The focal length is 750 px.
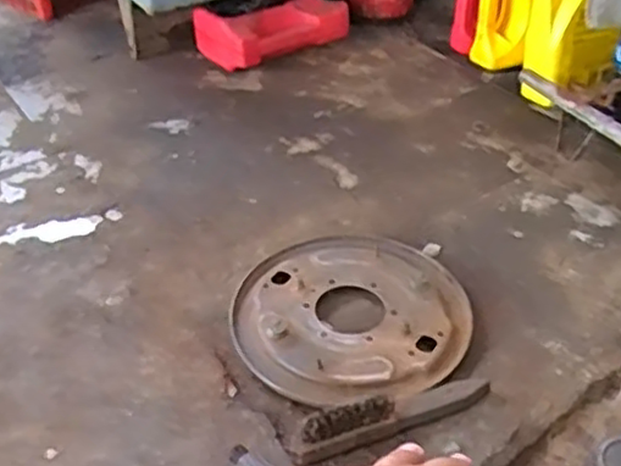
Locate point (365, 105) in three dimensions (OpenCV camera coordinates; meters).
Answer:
(0.098, -0.227, 1.336)

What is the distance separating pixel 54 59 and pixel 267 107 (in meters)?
0.445

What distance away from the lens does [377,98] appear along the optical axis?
4.439 ft

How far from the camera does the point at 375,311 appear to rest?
3.123 feet

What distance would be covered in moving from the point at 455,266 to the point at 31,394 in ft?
1.847

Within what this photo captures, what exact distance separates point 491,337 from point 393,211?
259mm

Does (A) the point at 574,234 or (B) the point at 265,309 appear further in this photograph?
(A) the point at 574,234

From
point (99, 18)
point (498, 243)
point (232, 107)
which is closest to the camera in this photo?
point (498, 243)

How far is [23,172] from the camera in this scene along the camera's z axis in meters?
1.180

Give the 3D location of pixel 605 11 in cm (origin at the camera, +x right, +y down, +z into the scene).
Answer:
(41.2, -30.9, 104.7)

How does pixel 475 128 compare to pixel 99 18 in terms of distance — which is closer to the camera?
pixel 475 128

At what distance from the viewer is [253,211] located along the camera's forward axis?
1.128m

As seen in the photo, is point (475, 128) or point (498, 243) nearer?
point (498, 243)

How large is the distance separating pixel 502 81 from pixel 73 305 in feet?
2.761

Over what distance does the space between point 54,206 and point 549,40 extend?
83.6 centimetres

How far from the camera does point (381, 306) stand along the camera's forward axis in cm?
95.5

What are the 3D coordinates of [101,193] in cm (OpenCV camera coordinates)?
(-32.2, -6.1, 115.5)

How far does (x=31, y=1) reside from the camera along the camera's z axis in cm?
152.3

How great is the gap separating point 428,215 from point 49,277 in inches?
21.41

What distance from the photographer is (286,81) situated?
136.9 centimetres

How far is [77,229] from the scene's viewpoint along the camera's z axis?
109.5 cm

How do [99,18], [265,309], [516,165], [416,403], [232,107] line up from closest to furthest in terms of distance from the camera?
[416,403] → [265,309] → [516,165] → [232,107] → [99,18]

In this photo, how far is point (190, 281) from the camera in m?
1.022
